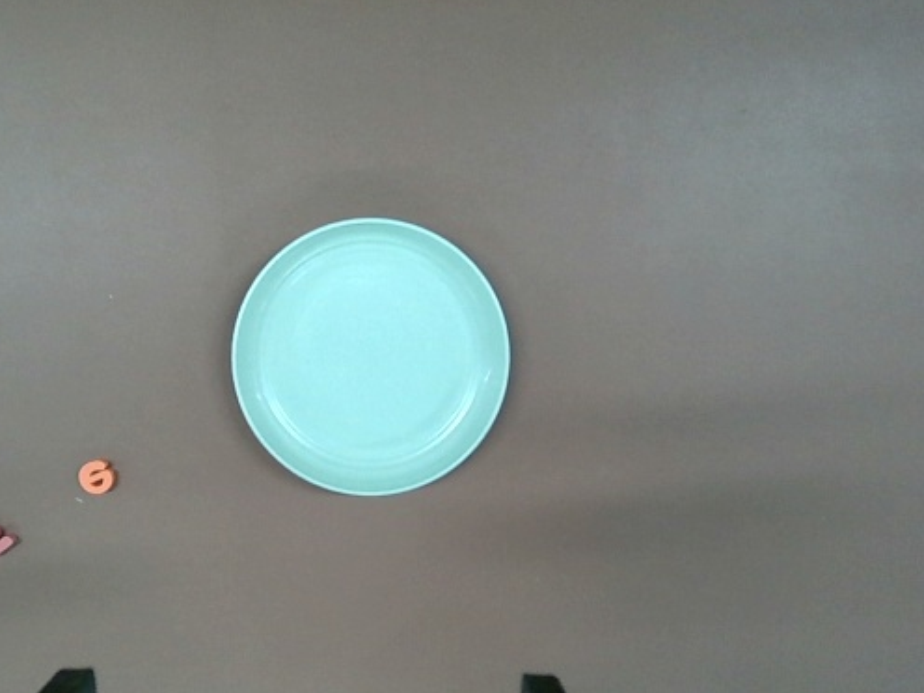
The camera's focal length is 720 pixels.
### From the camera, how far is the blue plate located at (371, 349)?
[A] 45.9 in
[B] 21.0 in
[B]

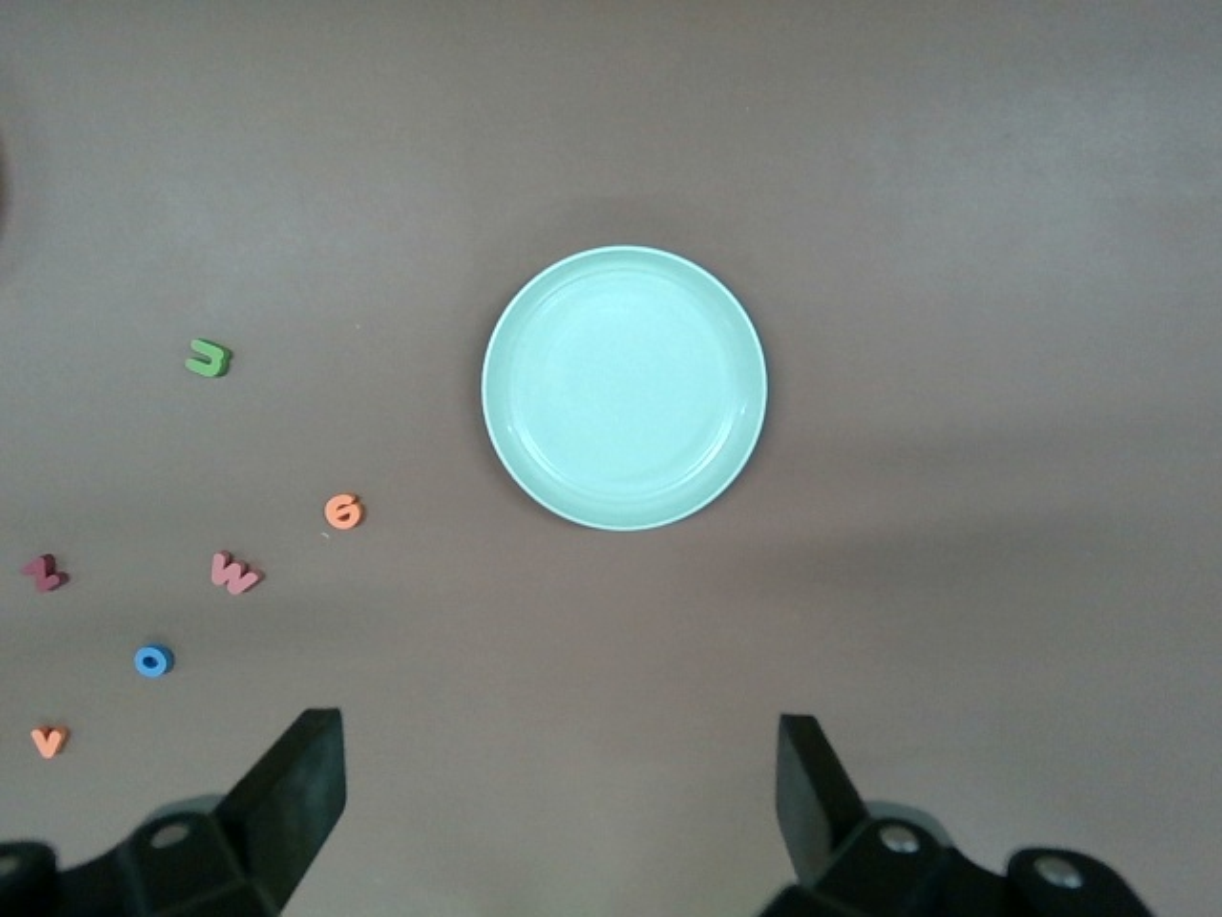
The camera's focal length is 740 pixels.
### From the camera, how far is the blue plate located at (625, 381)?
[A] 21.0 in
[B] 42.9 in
[A]

